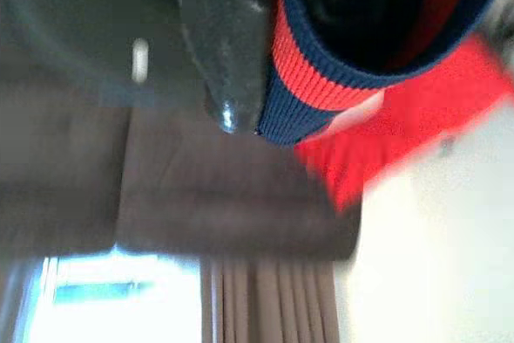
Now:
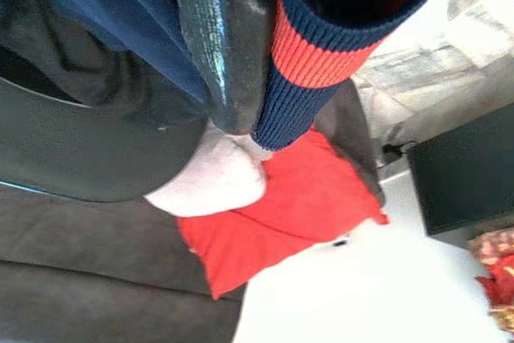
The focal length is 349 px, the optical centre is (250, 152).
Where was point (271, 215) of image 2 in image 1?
[394, 117]
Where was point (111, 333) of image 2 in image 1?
[252, 243]
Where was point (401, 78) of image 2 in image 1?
out of view
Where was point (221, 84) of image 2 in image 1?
on the gripper
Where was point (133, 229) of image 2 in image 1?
[255, 150]
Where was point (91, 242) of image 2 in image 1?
[221, 166]
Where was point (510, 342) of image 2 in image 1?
out of view
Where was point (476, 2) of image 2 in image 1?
out of view
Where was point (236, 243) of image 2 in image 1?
[357, 150]
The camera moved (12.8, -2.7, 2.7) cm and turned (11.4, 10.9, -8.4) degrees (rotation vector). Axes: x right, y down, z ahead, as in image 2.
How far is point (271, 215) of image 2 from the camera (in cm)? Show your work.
Match in image 1: (394, 117)
Lens distortion: small
Without the rotation = (394, 117) rotated by (-11.4, -10.9, 8.4) degrees = (320, 202)
Disparity in x = 320 - 271 = 49 px
Pixels from centre = 320 - 250 = 70 px
Depth = (focal length × move right - pixels from centre × move ahead) / disparity = (349 × 12.8 - 70 × 2.7) / 49 = (4467.2 - 189) / 49 = 4278.2 / 49 = 87.3 cm
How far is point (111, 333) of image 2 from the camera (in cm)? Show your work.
Match in image 1: (252, 243)
Lens distortion: small
Without the rotation = (252, 243) rotated by (-11.4, -10.9, 8.4) degrees = (162, 319)
Disparity in x = 162 - 111 = 51 px
Pixels from centre = 162 - 250 = -88 px
Depth = (focal length × move right - pixels from centre × move ahead) / disparity = (349 × 12.8 - (-88) × 2.7) / 51 = (4467.2 - (-237.6)) / 51 = 4704.8 / 51 = 92.3 cm
